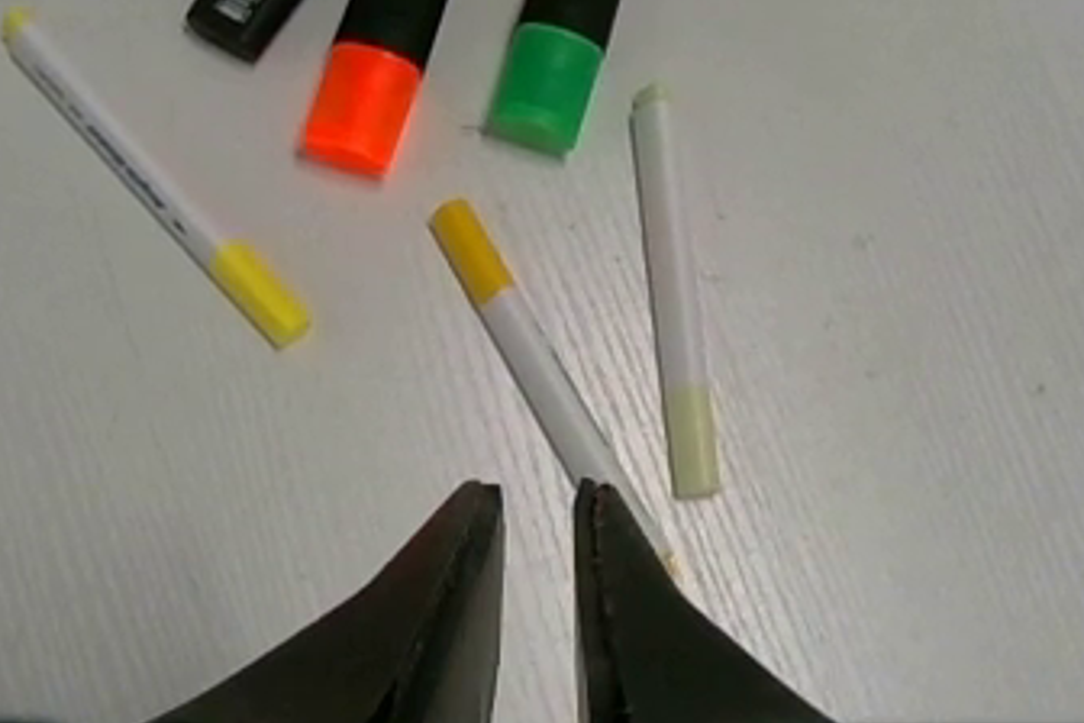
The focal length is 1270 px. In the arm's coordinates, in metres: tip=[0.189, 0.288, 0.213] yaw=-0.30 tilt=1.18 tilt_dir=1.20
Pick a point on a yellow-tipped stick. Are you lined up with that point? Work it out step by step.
Yellow-tipped stick: at (521, 340)
Spot straight below the gripper: (448, 643)
Offset right in the image ≈ 0.017 m
Offset up in the image ≈ 0.083 m
Image right, in the arm's axes = (cos(yaw), sin(yaw)) = (cos(-0.30), sin(-0.30)) = (0.955, -0.296)
Image up, in the arm's axes = (-sin(yaw), cos(yaw)) = (0.296, 0.955)
Move = offset right × image right + offset up × image up = 0.017 × (0.955, -0.296) + 0.083 × (0.296, 0.955) = (0.041, 0.074) m
New position = tip + move = (0.189, 0.288) + (0.041, 0.074) = (0.230, 0.362) m
Distance to move = √(0.041² + 0.074²) = 0.085 m
Lined up (within 0.02 m)? 0.085 ≥ 0.02, so no
